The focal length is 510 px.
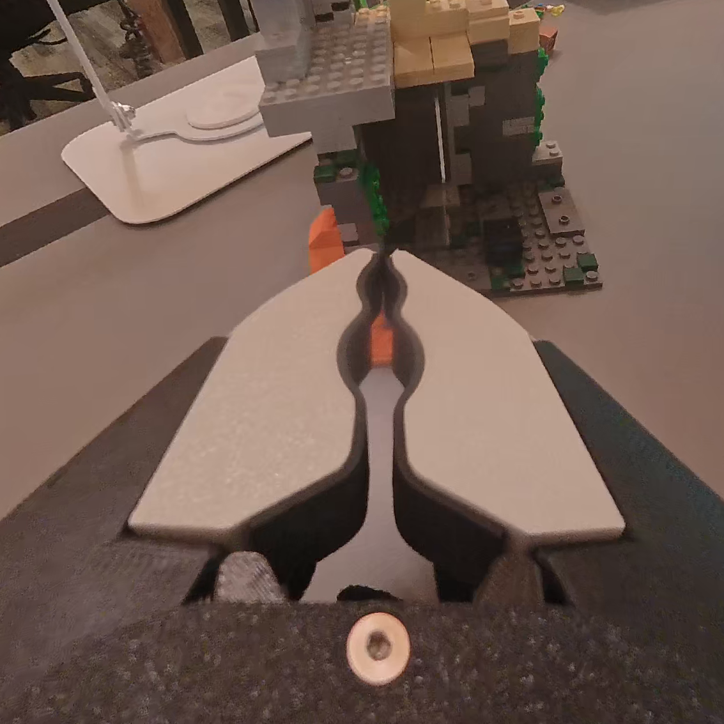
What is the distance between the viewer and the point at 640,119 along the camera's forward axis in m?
0.288

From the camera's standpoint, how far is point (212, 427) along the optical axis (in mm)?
80

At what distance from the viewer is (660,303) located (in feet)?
0.690

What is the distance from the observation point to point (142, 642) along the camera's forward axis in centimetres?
5.4

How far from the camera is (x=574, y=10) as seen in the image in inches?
15.54

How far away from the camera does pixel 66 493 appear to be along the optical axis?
0.072 m

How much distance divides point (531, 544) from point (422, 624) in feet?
0.061

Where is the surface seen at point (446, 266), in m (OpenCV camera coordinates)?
(0.041, -0.048, 0.238)

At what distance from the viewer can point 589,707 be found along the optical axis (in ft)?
0.162

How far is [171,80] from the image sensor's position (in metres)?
0.445

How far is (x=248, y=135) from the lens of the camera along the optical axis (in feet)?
1.151

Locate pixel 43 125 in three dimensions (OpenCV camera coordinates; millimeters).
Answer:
(-271, -207, 429)

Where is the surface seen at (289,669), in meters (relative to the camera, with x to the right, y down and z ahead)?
(-0.006, 0.027, 0.052)
